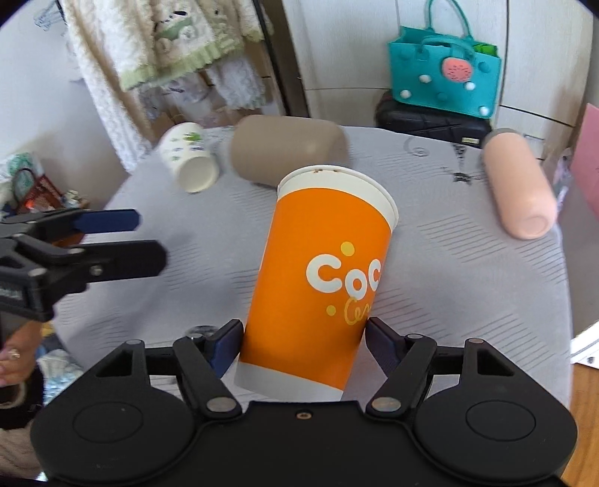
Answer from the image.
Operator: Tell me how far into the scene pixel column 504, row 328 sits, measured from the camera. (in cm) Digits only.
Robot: 17.2
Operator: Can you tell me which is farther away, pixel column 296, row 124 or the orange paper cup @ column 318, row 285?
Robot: pixel column 296, row 124
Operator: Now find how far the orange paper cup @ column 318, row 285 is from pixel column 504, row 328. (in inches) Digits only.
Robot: 6.4
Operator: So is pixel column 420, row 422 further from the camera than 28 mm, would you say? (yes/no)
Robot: Yes
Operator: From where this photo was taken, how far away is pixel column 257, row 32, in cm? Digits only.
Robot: 66.2
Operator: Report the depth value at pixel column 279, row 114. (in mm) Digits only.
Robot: 1117
